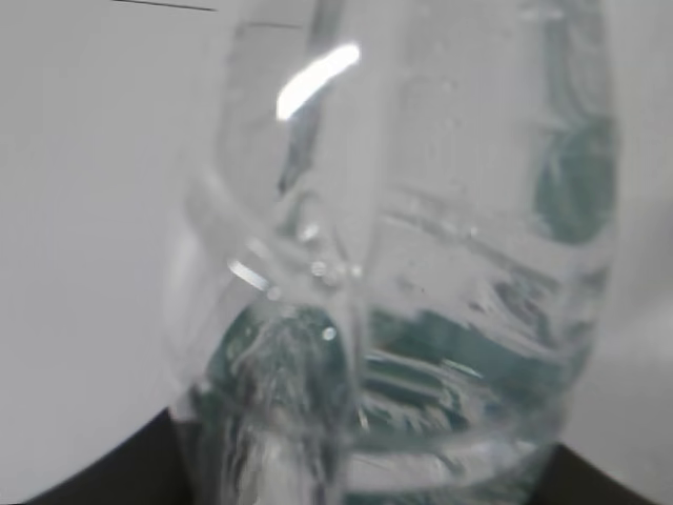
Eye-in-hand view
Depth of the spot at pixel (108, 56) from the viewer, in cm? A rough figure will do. 29 cm
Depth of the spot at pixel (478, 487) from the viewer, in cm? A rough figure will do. 9 cm
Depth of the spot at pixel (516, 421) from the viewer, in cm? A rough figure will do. 9 cm
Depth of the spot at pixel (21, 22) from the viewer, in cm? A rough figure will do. 31 cm
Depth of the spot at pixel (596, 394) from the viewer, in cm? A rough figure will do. 19 cm
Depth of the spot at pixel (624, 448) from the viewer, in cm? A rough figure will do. 18 cm
